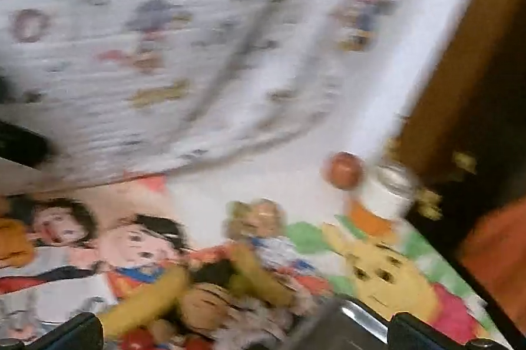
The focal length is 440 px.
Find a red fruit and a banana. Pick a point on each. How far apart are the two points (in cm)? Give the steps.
Red fruit: at (136, 345), depth ~ 38.4 cm
Banana: at (149, 303), depth ~ 41.2 cm
Gap in the image plane ~ 3.5 cm
Depth gap = 41.2 - 38.4 = 2.8 cm
Distance = sqrt(gap in the image plane**2 + depth gap**2) = sqrt(3.5**2 + 2.8**2) = 4.5 cm
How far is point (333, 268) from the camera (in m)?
0.588
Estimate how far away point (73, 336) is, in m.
0.107
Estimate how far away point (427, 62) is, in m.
0.637
